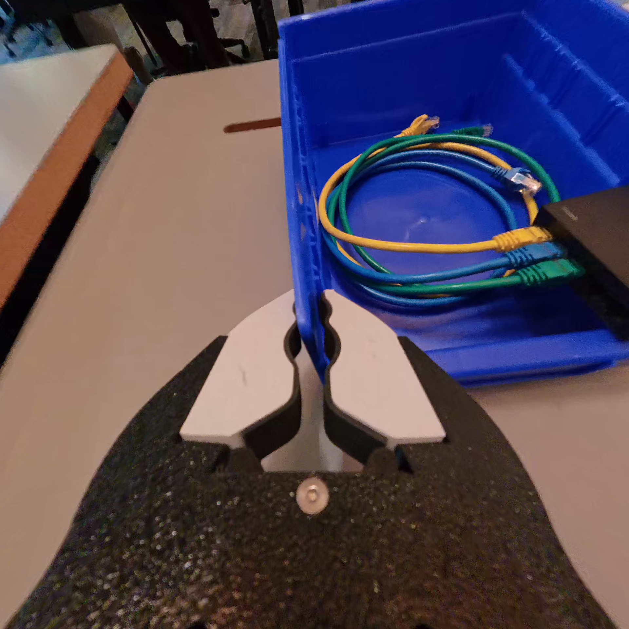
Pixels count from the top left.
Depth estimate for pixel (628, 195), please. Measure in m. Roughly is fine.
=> About 0.15 m.
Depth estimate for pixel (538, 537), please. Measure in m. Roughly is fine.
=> About 0.05 m.
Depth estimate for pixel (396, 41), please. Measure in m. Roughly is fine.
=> About 0.23 m.
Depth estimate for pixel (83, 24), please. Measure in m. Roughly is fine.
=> About 1.49 m.
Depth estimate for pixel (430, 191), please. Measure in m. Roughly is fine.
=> About 0.25 m.
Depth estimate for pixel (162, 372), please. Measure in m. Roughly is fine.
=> About 0.21 m.
